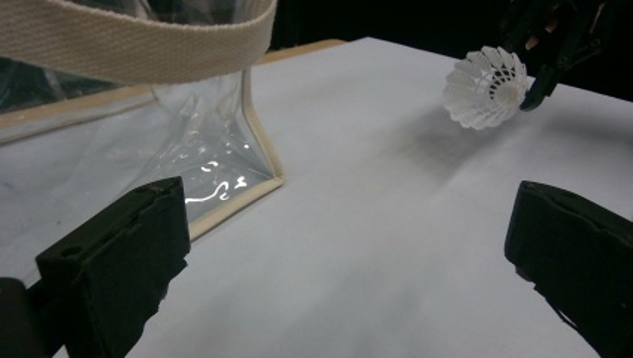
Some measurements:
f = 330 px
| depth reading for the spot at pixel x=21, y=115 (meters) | 0.352 |
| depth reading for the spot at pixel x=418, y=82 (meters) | 0.496 |
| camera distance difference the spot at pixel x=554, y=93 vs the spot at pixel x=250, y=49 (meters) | 0.357 |
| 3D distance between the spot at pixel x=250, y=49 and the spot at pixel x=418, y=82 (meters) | 0.417 |
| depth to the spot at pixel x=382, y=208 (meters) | 0.260 |
